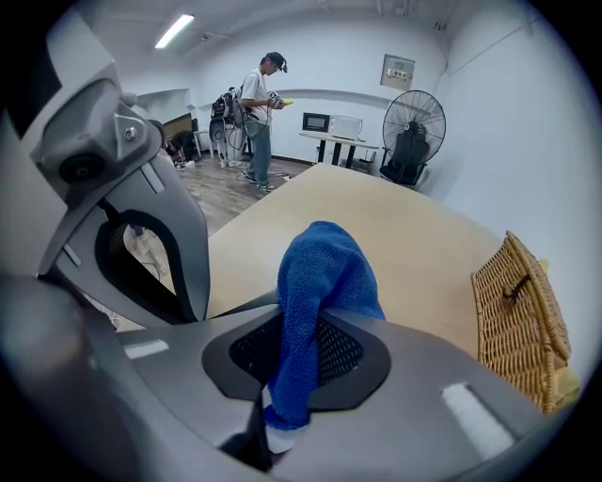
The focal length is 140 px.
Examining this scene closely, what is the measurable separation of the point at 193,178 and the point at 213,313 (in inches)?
123.53

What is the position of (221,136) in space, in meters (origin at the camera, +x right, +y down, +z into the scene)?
(-1.601, -2.010, 2.277)

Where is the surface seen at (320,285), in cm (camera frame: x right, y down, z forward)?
(1.3, 3.4, 9.4)

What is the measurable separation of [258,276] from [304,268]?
0.222 ft

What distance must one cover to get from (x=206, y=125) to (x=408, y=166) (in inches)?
193.26

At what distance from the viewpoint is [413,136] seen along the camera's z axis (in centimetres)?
116.9

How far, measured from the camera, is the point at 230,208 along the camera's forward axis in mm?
1540

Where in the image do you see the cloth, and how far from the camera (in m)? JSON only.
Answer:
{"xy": [325, 267], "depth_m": 0.100}

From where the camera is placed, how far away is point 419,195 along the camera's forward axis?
0.362 metres

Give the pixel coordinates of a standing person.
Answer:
(258,104)

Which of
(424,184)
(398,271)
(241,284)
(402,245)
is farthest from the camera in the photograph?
(424,184)

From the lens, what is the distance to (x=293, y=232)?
0.197 meters

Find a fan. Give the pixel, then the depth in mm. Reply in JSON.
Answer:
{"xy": [414, 137], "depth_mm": 1168}

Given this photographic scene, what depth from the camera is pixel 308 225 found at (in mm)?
210

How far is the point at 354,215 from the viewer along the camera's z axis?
24.2 cm

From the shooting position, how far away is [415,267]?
0.163 meters

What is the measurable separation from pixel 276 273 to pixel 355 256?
8.4 centimetres

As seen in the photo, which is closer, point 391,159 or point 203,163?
point 391,159

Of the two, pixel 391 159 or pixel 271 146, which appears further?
pixel 271 146

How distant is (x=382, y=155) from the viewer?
2006 millimetres
